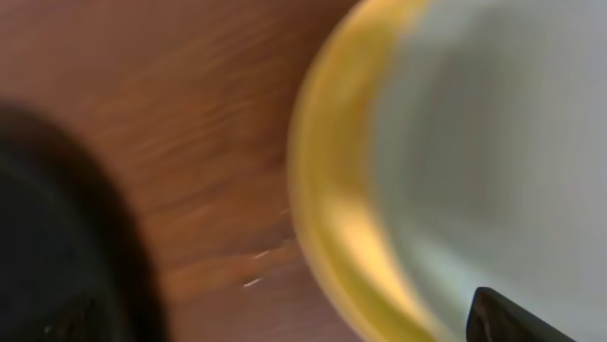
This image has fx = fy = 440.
| distant one of the point at <174, 111>, the point at <425, 309> | the point at <174, 111> |
| the point at <445, 262> distance from lens | 180 millimeters |
| the yellow plate at <328, 195> z distance from camera | 183 millimeters |
| the mint-blue plate at <586, 140> camera depth | 176 millimeters |
